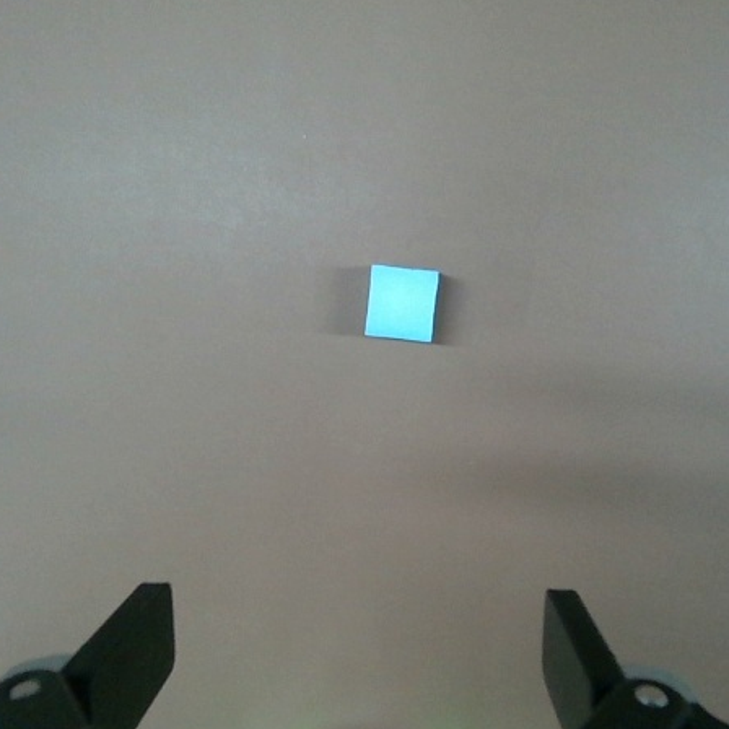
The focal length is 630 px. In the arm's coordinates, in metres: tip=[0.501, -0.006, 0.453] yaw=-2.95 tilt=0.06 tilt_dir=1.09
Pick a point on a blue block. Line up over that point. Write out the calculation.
Blue block: pixel (405, 303)
Spot straight below the gripper: (406, 387)
Gap right in the picture ≈ 0.002 m
Gap up in the picture ≈ 0.080 m
Picture right, in the arm's axes = (cos(yaw), sin(yaw)) = (cos(-2.95), sin(-2.95)) = (-0.982, -0.190)
Picture up, in the arm's axes = (-sin(yaw), cos(yaw)) = (0.190, -0.982)
Move = gap right * picture right + gap up * picture up = 0.002 * (-0.982, -0.190) + 0.080 * (0.190, -0.982) = (0.013, -0.079) m
Goal = tip + move = (0.501, -0.006) + (0.013, -0.079) = (0.514, -0.085) m
Length of the move = sqrt(0.013^2 + (-0.079)^2) = 0.080 m
Lined up before moving (within 0.02 m)? 0.080 >= 0.02, so no
